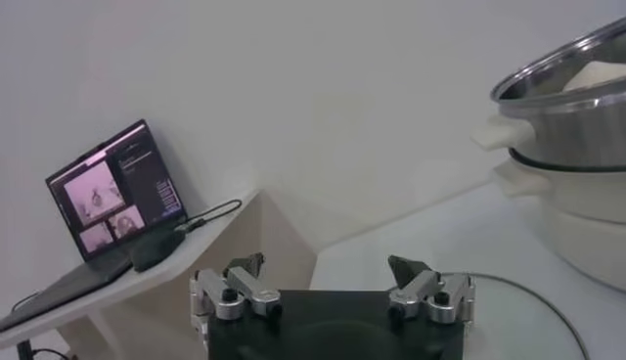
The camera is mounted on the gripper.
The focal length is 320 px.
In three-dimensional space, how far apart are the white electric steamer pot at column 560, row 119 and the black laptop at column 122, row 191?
83.6 centimeters.
